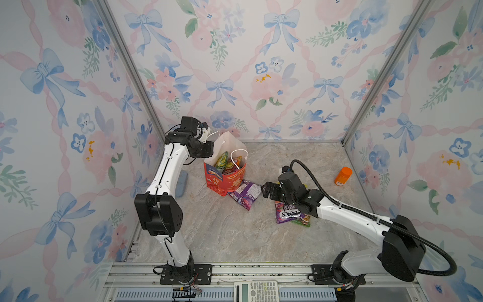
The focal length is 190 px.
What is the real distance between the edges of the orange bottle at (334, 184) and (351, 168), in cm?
11.6
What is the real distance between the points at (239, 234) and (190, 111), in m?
0.727
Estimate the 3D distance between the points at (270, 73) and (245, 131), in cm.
39.8
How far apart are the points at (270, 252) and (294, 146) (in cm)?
66.7
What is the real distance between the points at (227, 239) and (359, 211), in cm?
55.9
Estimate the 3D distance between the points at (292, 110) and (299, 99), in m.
0.074
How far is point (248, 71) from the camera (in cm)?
92.7
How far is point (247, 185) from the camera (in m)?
0.970
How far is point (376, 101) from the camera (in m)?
0.991
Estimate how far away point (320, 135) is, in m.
1.245
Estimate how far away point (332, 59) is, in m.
0.883
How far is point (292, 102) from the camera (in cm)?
105.9
